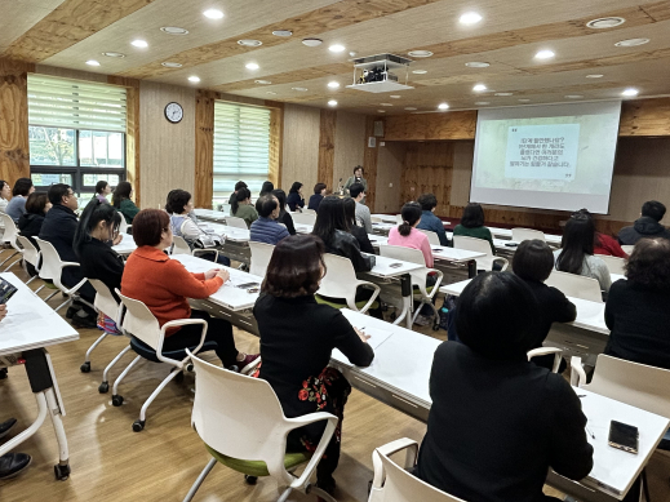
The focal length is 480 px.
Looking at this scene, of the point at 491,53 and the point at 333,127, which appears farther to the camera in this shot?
the point at 333,127

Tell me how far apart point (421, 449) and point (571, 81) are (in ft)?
23.0

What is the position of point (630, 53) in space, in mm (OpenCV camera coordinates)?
(3105, -2099, 5303)

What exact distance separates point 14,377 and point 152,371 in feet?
2.96

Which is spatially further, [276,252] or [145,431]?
[145,431]

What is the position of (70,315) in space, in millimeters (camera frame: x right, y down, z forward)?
(-2414, 588, 4202)

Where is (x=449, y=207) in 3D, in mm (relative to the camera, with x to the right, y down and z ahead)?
(2864, -1127, 12428)

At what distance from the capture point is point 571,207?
30.1 feet

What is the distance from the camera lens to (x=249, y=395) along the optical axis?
1.57m

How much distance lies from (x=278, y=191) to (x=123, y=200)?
2035mm

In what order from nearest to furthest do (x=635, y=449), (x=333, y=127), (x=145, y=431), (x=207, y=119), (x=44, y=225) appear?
(x=635, y=449) → (x=145, y=431) → (x=44, y=225) → (x=207, y=119) → (x=333, y=127)

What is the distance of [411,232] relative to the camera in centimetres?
447

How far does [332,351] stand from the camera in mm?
1971

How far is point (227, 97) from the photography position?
29.8ft

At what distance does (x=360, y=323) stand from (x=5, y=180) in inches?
262

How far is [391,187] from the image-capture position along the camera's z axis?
1300 cm

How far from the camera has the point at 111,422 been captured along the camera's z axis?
8.92 ft

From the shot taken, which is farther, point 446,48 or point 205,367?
point 446,48

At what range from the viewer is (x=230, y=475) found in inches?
93.5

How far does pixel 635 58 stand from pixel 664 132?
3.36 metres

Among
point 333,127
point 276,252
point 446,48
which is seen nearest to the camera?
point 276,252

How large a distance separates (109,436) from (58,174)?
6245 millimetres

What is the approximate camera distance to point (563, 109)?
29.7 feet
